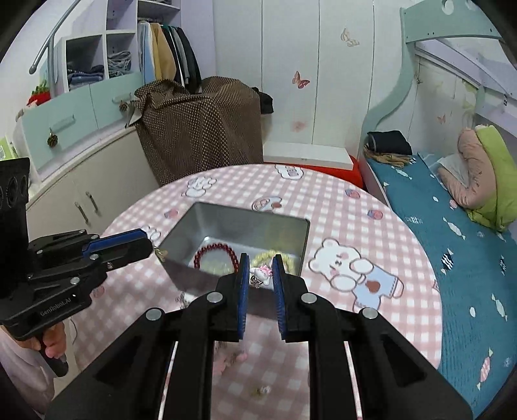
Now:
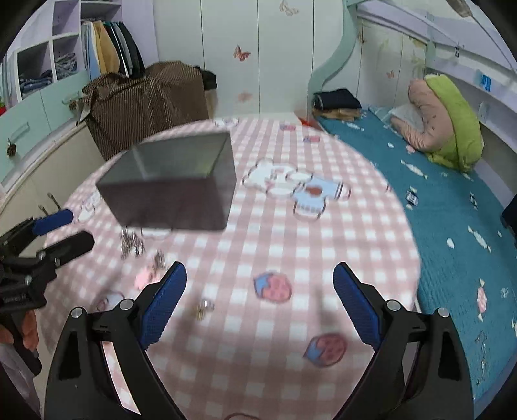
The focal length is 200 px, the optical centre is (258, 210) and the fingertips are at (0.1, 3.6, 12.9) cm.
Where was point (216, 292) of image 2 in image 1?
[275, 379]
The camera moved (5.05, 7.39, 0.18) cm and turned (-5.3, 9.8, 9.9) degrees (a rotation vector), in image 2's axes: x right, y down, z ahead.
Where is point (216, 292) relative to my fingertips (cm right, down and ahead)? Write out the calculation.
Same point in image 1: (275, 379)
Lens distortion: too large to triangulate
Depth by eye ≈ 15.1 cm
Right of the camera ≈ -3.4 cm
Down from the camera ≈ 6.8 cm
From the fingertips = (right, down, depth) - fingertips = (-3.4, 6.8, 15.1) - (0.1, 3.6, 12.9) = (-3.5, 3.2, 2.2) cm
Between the fingers? no
